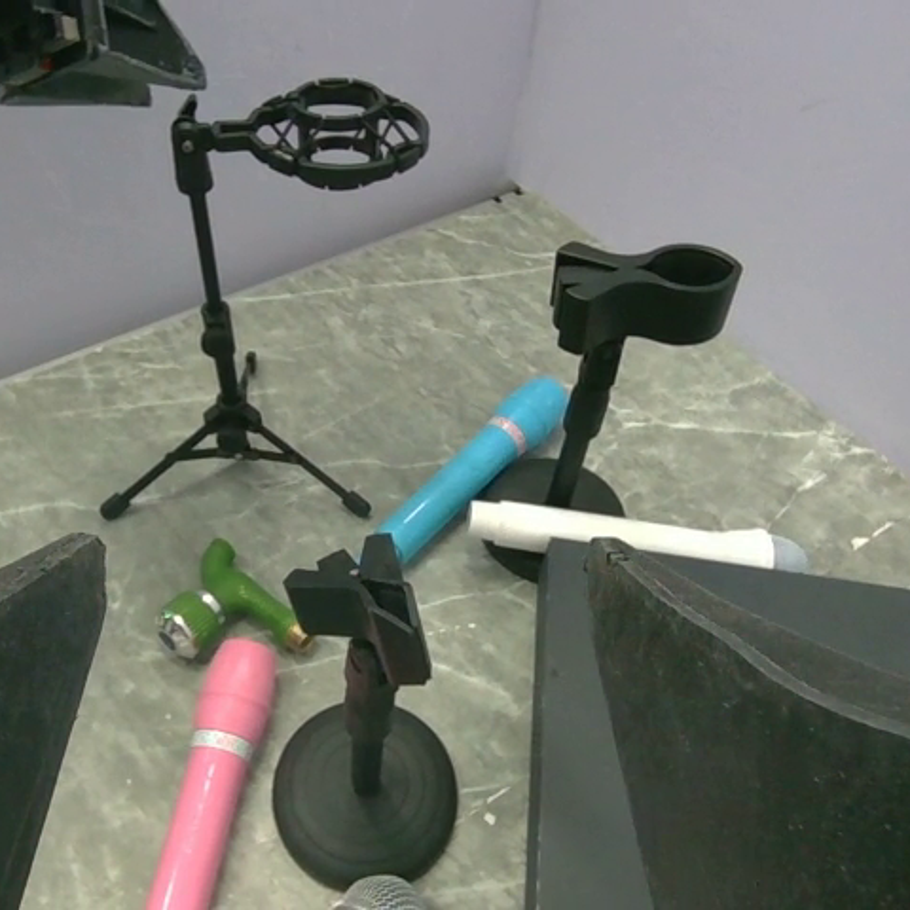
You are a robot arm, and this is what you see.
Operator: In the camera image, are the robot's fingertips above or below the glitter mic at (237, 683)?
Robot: above
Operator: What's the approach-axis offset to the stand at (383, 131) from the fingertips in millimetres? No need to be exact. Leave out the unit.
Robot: 355
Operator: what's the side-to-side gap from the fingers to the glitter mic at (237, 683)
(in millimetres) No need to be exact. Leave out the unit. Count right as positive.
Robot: -76
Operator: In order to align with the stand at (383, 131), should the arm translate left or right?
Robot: right
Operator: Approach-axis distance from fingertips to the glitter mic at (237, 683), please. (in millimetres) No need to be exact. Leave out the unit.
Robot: 130
